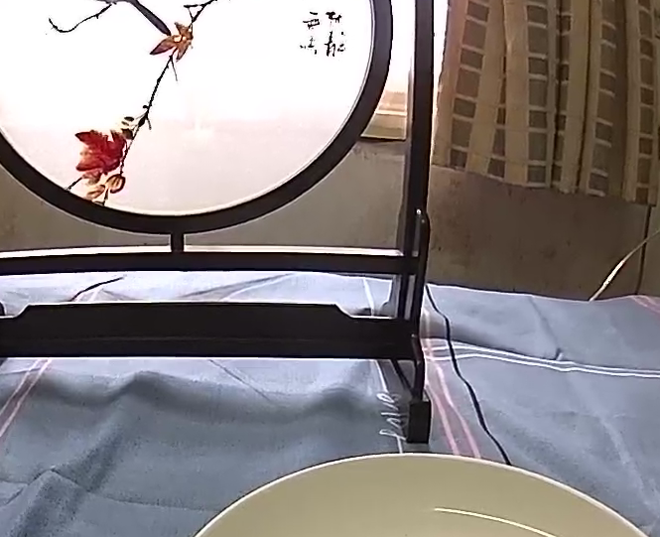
Tell me how far into the scene the spot at (21, 374) sits, measured from the camera. [inches] Round it.

~17 inches

what depth is the spot at (380, 204) at
[inches] Round it.

~45 inches

Along the viewing direction, how far away is the spot at (450, 38)? [inches] Round it.

~37 inches

What's the camera's distance to the spot at (29, 355)? [inches] Round it.

~17 inches

Camera-wise, the spot at (350, 290) or the spot at (378, 30), which is closer?

the spot at (378, 30)

Depth reading at the spot at (107, 459)? [inches] Round it.

~13 inches

How long would a straight line from the spot at (107, 459) to the spot at (29, 355) be? [inches] Round it.

~5 inches

